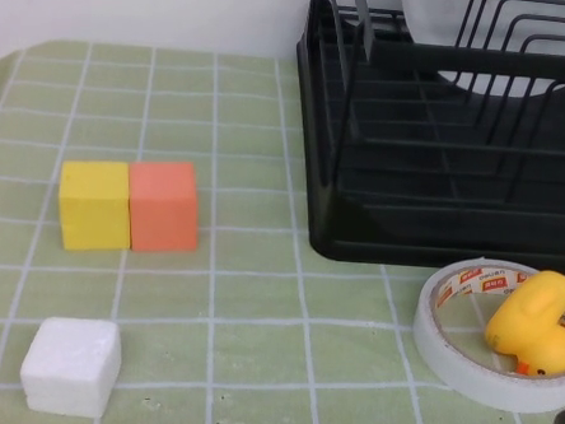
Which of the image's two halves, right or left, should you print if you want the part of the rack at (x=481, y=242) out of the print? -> Left
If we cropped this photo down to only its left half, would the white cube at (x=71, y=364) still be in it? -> Yes
